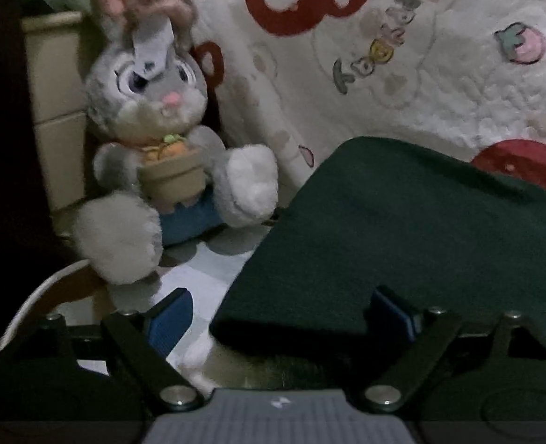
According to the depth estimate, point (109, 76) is 41.1 centimeters from the camera.
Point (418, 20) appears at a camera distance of 40.1 centimeters.
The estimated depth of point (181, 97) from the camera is 43.9 centimeters.
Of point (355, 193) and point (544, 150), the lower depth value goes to point (355, 193).
